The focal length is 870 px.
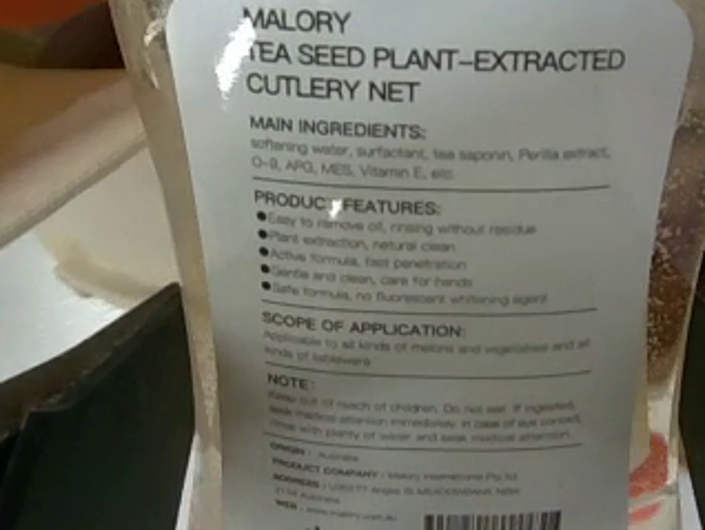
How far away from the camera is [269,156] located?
108 millimetres

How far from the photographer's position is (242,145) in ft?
0.357

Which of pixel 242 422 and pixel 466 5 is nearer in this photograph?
pixel 466 5

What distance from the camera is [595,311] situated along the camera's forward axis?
0.361 feet

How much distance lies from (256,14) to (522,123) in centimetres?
3.5

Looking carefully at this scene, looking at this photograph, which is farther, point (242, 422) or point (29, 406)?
point (242, 422)

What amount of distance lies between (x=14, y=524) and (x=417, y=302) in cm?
5.0

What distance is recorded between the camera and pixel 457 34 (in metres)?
0.100

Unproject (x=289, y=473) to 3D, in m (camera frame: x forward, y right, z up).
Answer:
(0.119, -0.008, -0.027)

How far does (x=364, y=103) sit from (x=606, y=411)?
5.1cm

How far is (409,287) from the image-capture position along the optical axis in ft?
0.357

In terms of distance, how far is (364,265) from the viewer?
10.9 centimetres

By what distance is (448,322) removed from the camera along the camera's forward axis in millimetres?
109

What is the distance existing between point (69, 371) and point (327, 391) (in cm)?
3.1

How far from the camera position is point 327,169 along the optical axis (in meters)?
0.107

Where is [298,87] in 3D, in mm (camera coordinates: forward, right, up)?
(105, -6, 21)

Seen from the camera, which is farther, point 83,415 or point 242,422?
point 242,422
